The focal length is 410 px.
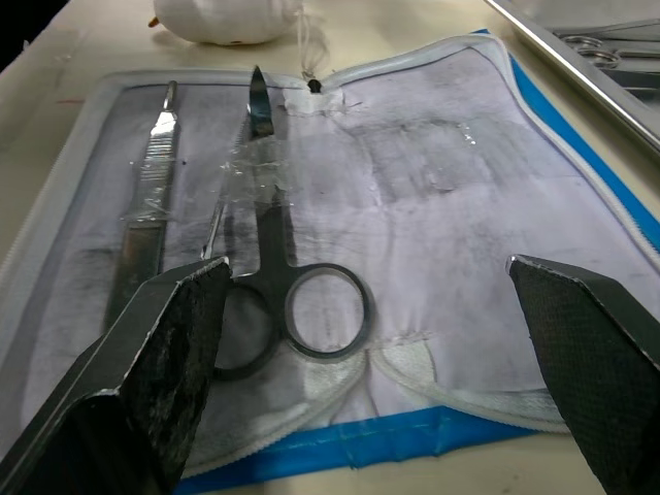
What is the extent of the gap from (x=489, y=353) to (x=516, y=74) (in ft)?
0.445

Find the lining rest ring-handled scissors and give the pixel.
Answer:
(273, 268)

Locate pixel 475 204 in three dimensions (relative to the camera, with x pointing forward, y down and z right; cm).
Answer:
(11.8, -1.1, 4.3)

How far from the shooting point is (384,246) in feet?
0.360

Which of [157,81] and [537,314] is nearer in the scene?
[537,314]

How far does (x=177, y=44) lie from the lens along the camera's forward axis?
20.9 centimetres

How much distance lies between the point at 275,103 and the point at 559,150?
0.102 m

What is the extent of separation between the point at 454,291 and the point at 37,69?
0.694 ft

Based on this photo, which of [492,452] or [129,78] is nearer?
[492,452]

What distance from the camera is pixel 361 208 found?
0.119m

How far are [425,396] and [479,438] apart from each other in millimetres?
13

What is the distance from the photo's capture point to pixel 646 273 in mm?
98

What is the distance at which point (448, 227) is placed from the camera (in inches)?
4.46

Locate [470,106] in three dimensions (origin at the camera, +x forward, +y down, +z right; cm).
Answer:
(15.3, -5.2, 5.4)

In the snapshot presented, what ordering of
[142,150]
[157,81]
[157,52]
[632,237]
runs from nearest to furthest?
1. [632,237]
2. [142,150]
3. [157,81]
4. [157,52]

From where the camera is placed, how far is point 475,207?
11.8cm

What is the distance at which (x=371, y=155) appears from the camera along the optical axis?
134mm

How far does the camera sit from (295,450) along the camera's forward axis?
0.259ft
